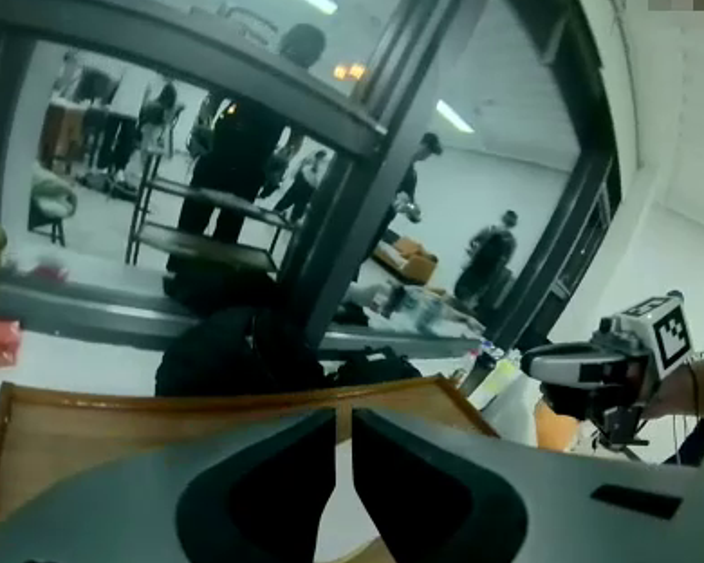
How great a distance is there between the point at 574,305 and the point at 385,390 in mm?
2717

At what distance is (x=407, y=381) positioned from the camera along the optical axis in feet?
1.554

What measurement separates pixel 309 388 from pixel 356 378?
19.0cm

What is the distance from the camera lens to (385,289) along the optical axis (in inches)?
59.00

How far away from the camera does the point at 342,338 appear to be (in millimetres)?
1037

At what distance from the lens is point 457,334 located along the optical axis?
5.924ft

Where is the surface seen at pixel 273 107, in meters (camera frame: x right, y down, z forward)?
(-0.154, -0.347, 0.473)

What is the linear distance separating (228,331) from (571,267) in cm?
260.3

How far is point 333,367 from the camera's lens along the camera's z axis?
0.926 m

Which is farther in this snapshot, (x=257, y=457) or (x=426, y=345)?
(x=426, y=345)

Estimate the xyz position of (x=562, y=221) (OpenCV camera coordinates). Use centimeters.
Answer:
(147.6, -42.1, 162.6)

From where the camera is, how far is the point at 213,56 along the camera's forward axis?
14.59 inches

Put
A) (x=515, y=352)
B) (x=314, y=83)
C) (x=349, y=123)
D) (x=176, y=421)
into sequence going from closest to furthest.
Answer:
(x=176, y=421), (x=314, y=83), (x=349, y=123), (x=515, y=352)

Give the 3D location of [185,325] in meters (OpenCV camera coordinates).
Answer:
(-0.450, 0.121, 0.659)

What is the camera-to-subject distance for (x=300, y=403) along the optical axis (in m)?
0.316

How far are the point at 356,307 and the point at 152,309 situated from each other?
34.33 inches

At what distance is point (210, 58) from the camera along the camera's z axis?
370mm

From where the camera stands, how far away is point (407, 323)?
1.637 meters

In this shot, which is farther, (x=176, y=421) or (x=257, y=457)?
(x=176, y=421)

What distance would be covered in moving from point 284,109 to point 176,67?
0.722 ft

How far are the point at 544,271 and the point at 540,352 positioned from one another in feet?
6.182

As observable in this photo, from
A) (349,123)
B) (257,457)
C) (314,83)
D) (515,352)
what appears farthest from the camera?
(515,352)

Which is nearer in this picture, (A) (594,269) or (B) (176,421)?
(B) (176,421)
